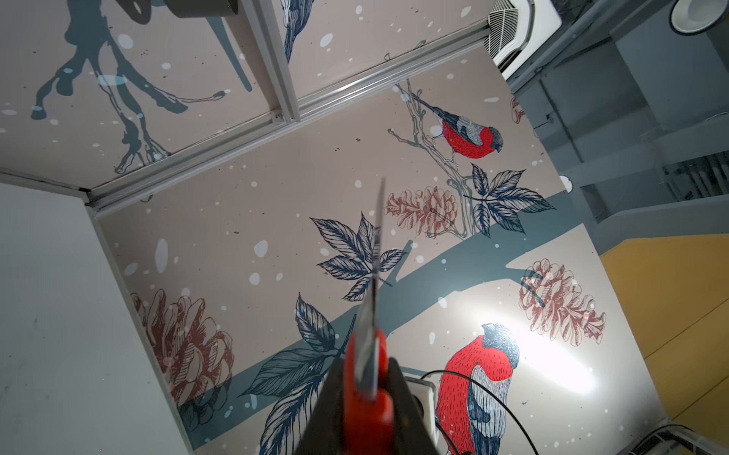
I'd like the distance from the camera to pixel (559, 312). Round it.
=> 0.60 meters.
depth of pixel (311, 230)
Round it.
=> 0.57 meters.
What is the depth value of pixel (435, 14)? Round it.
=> 0.54 meters.
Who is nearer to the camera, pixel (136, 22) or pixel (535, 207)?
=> Pixel (136, 22).
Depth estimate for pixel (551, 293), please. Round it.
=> 0.60 meters.
